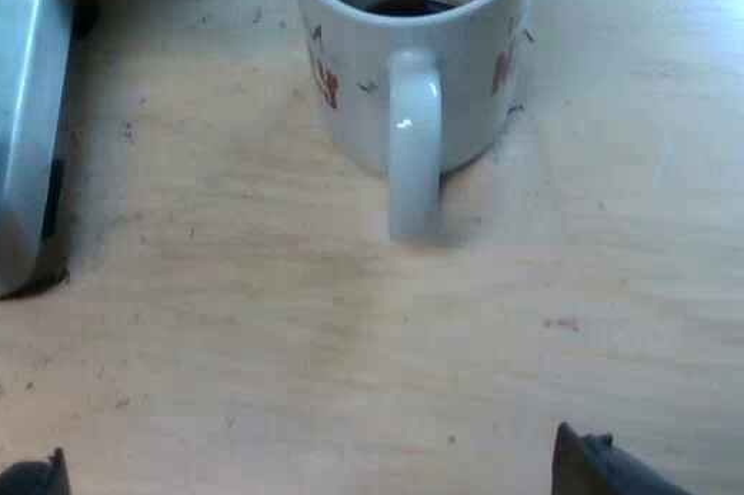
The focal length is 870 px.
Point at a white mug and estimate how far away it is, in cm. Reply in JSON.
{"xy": [416, 89], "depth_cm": 27.9}
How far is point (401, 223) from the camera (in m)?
0.309
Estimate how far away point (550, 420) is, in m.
0.320
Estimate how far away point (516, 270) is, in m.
0.341
